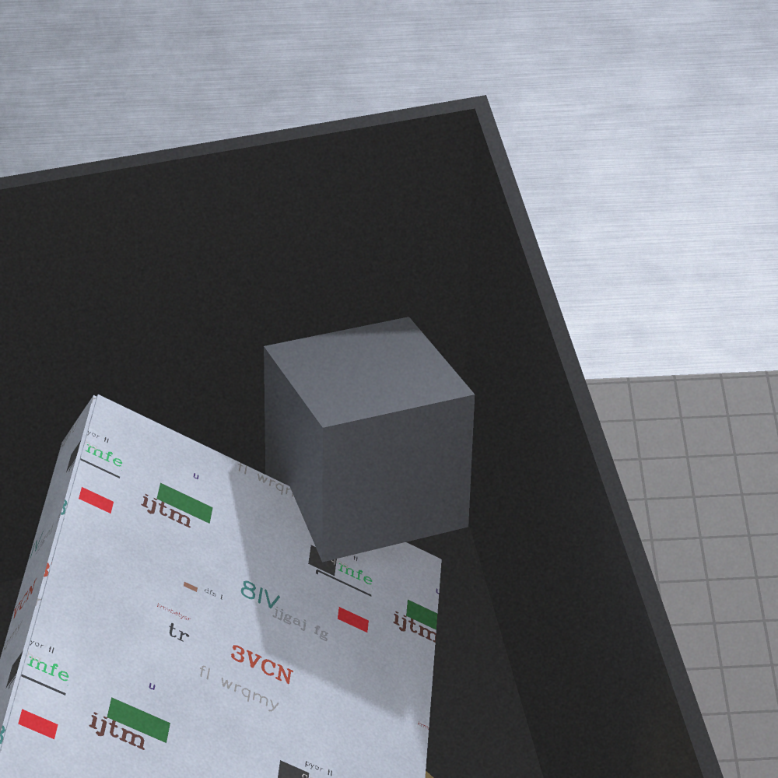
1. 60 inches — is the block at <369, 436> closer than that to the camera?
yes
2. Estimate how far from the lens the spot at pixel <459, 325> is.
about 30.0 inches
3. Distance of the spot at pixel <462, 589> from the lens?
about 32.4 inches
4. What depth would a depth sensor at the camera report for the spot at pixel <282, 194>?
about 27.0 inches
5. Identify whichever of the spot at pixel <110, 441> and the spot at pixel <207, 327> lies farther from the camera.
the spot at pixel <207, 327>
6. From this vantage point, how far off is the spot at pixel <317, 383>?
about 25.0 inches
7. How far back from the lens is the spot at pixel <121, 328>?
about 28.4 inches
